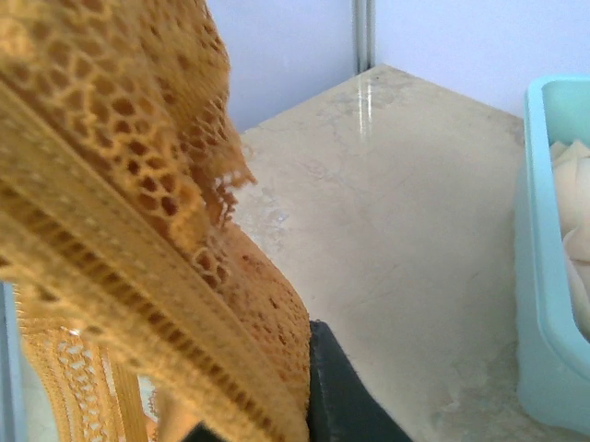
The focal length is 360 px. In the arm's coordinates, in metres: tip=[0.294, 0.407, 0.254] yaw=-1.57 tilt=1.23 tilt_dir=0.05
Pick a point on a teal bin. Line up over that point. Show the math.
Teal bin: pixel (554, 350)
Where the gripper would land: (297, 344)
Offset right in the picture ≈ 0.114 m
Offset up in the picture ≈ 0.034 m
Picture right, in the arm's axes = (cos(yaw), sin(yaw)) = (cos(-1.57), sin(-1.57)) = (0.001, -1.000)
Picture up, in the arm's axes = (-sin(yaw), cos(yaw)) = (1.000, 0.001)
Move = offset right × picture right + offset up × picture up = 0.114 × (0.001, -1.000) + 0.034 × (1.000, 0.001) = (0.034, -0.114) m
Goal = tip + move = (0.294, 0.407) + (0.034, -0.114) = (0.328, 0.293) m
Length of the move = √(0.034² + (-0.114)²) = 0.119 m
Lined up already (within 0.02 m)? 0.119 ≥ 0.02, so no
